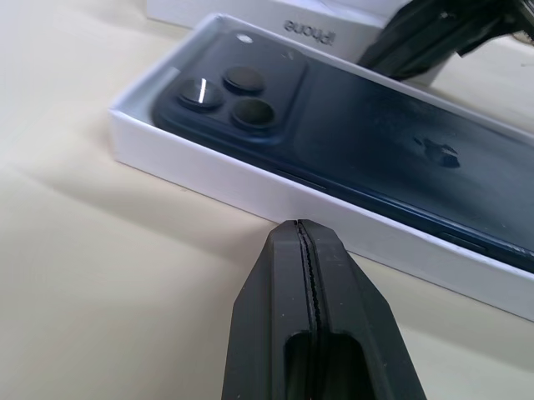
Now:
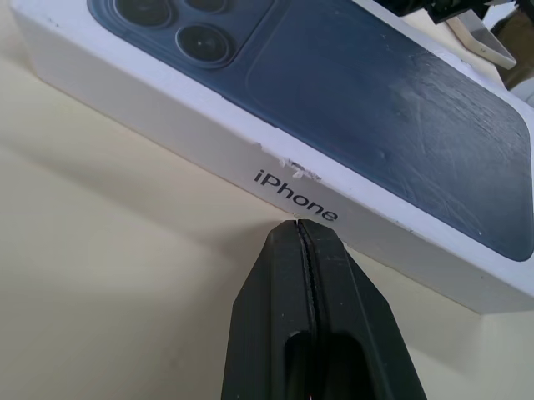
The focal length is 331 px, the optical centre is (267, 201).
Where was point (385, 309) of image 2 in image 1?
on the gripper
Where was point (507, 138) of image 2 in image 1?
out of view
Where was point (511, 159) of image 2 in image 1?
out of view
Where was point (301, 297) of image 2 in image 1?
on the gripper
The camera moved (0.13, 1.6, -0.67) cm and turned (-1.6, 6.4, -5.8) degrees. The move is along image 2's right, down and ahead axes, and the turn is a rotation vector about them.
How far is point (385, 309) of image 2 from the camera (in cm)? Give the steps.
In image 1: it moves with the camera, so can't triangulate
Depth by eye ≈ 6.4 cm
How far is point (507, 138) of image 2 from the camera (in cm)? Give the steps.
In image 1: out of view, so can't triangulate
Depth by eye ≈ 12.7 cm
